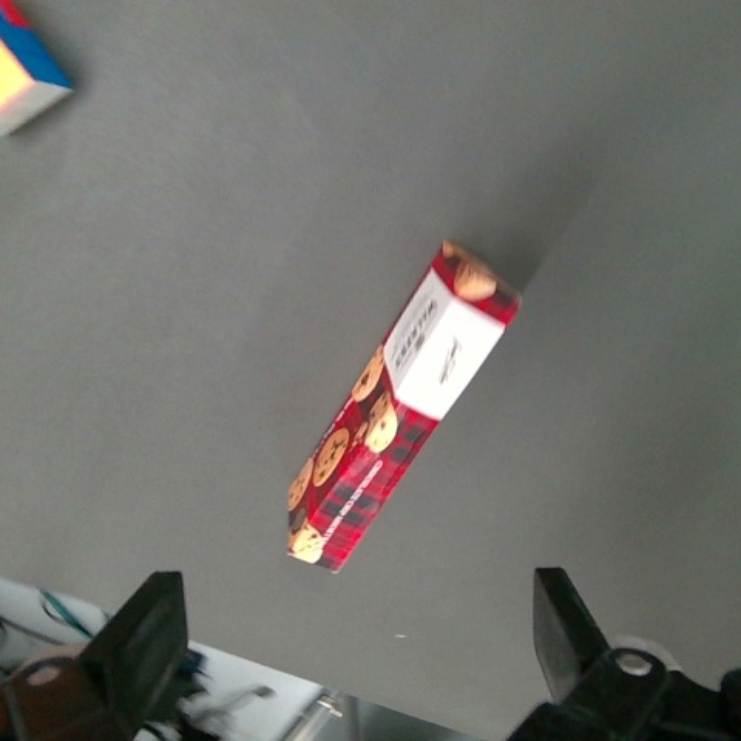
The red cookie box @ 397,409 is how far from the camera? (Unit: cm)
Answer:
about 39 cm
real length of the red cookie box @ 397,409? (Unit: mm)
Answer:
about 252 mm
